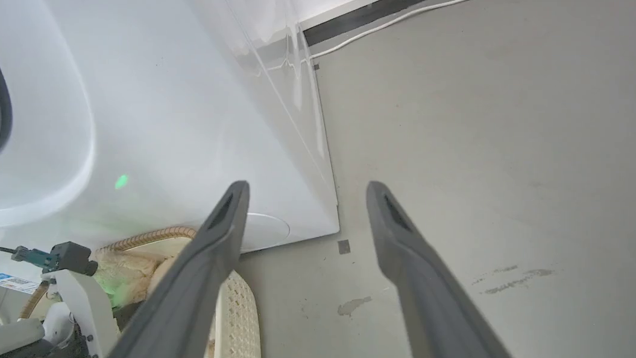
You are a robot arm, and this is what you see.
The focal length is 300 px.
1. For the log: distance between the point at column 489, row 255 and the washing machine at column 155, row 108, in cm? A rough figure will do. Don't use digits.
Forty centimetres.
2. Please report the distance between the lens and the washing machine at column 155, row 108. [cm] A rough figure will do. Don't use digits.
Twenty-one centimetres.
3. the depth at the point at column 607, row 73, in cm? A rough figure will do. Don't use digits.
Forty-six centimetres.
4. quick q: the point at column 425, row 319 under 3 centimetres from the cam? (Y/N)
N.
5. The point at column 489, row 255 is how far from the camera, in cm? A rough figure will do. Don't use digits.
Thirty-eight centimetres.
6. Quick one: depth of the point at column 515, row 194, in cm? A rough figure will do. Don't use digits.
Forty-one centimetres.
